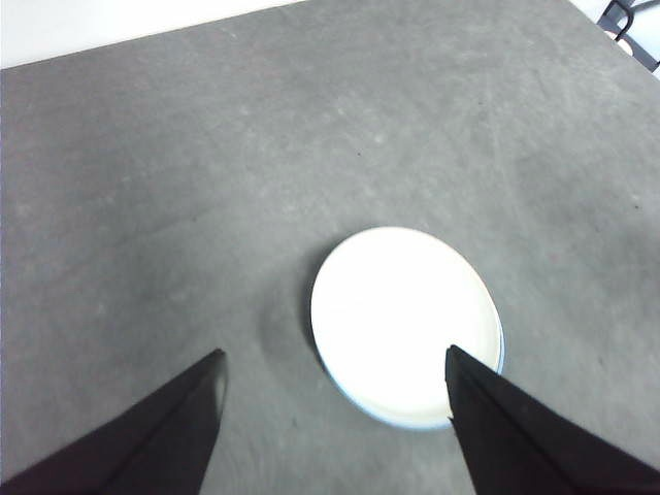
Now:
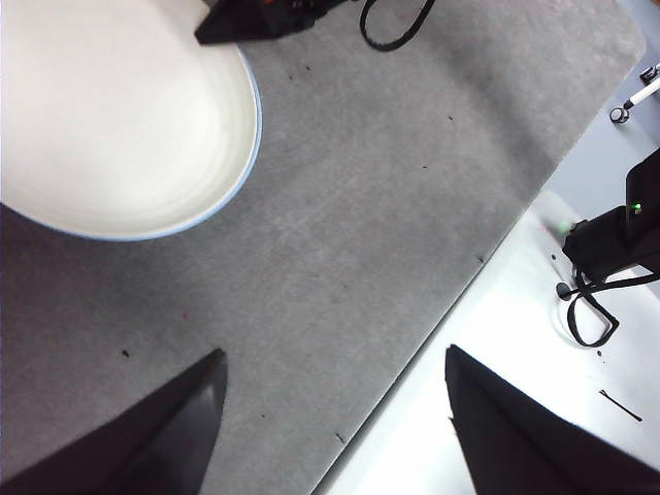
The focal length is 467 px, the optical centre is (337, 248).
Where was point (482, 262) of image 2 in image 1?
out of view
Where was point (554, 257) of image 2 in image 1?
out of view
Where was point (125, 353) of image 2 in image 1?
out of view
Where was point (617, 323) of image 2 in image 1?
out of view
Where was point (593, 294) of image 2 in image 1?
out of view
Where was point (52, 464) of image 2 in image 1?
on the gripper
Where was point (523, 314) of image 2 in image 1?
out of view
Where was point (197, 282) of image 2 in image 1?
out of view
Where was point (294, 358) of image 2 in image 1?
out of view
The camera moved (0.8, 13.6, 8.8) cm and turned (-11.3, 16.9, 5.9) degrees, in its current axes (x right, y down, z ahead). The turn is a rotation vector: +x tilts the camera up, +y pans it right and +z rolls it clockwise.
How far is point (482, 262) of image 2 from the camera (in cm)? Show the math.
Same point in image 1: out of view, so can't triangulate
Estimated depth: about 44.9 cm
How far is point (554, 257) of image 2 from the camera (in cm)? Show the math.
Same point in image 1: out of view, so can't triangulate
Estimated depth: about 50.0 cm
